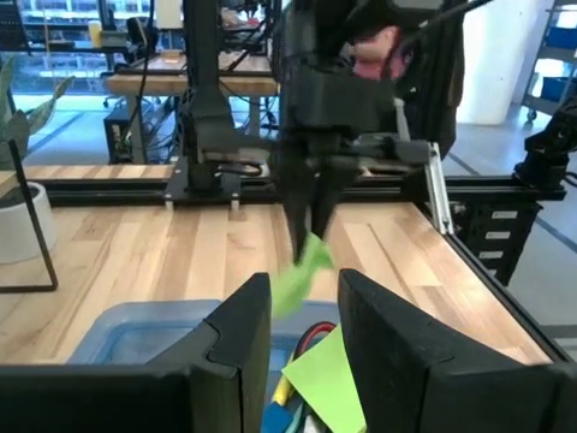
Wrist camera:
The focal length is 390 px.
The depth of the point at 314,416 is 30 centimeters.
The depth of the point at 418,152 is 31 centimeters.
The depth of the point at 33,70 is 336 centimeters.
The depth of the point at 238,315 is 8 centimeters.
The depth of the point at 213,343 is 6 centimeters.
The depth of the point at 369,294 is 9 centimeters.
